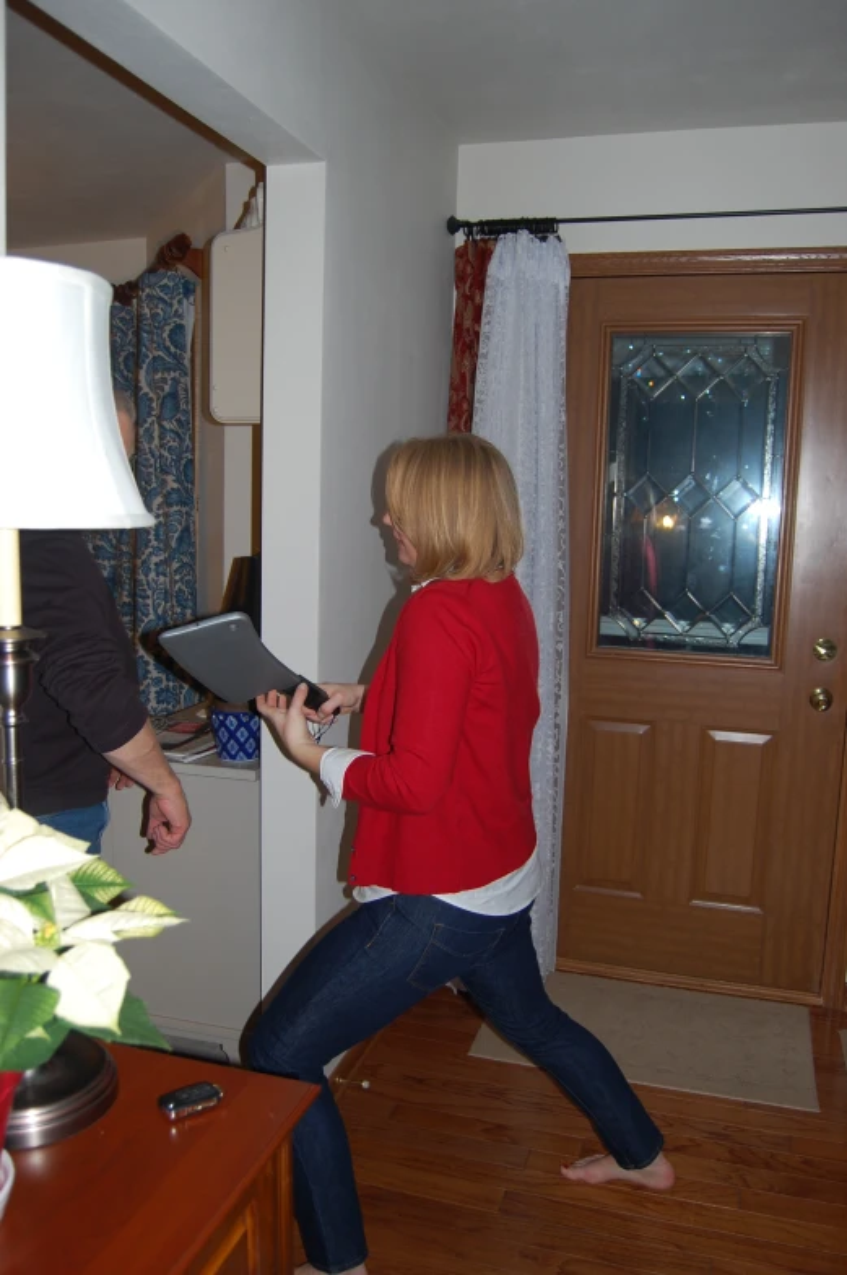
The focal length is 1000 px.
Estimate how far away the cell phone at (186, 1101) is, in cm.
100.6
